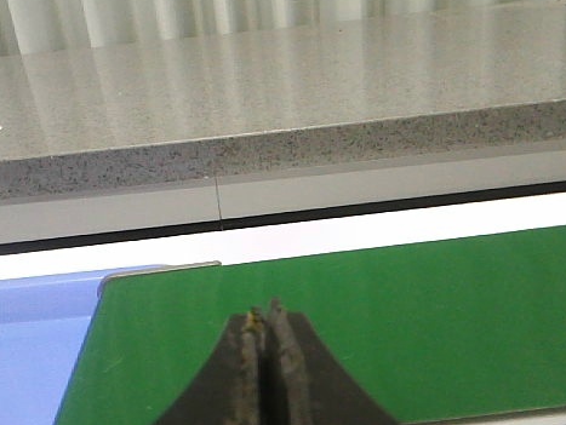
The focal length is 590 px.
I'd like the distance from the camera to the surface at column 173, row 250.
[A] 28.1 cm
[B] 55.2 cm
[B] 55.2 cm

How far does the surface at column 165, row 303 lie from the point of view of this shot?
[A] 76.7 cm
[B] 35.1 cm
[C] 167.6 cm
[B] 35.1 cm

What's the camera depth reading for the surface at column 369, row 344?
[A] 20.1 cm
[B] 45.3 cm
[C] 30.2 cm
[C] 30.2 cm

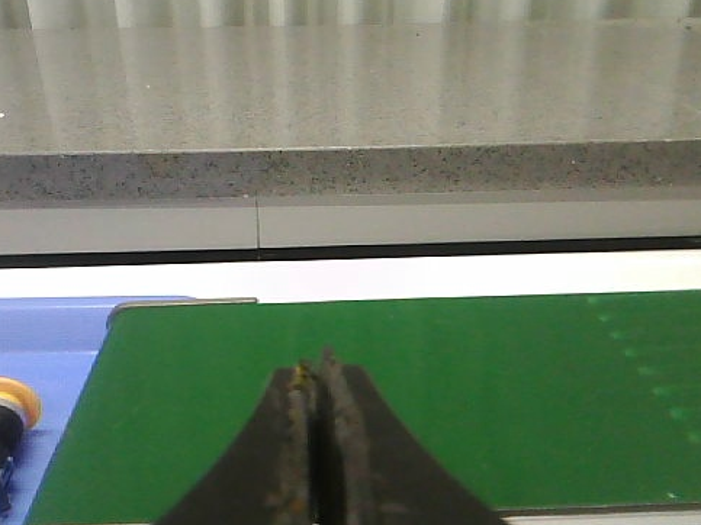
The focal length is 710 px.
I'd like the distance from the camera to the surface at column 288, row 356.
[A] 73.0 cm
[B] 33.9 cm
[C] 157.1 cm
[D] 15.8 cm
[B] 33.9 cm

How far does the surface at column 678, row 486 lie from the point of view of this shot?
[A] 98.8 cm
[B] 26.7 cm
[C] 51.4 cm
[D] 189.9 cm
[B] 26.7 cm

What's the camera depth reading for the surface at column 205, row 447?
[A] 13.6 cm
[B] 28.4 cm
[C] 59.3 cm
[B] 28.4 cm

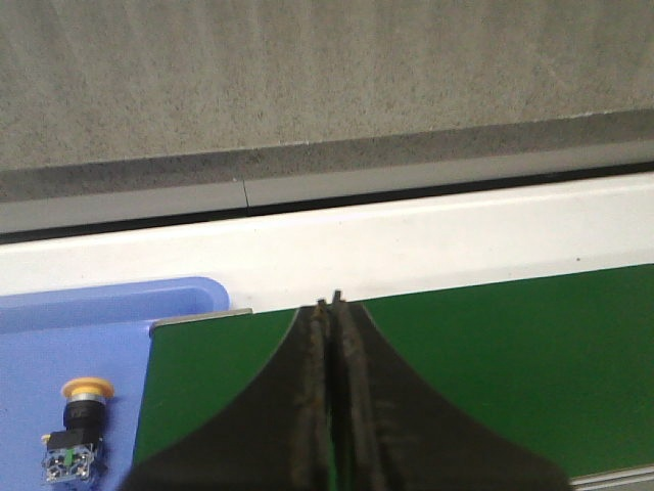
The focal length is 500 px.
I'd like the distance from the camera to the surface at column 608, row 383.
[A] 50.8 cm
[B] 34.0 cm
[B] 34.0 cm

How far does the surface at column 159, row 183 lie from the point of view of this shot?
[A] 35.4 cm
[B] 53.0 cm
[B] 53.0 cm

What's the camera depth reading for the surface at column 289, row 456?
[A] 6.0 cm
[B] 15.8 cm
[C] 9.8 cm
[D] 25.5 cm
[A] 6.0 cm

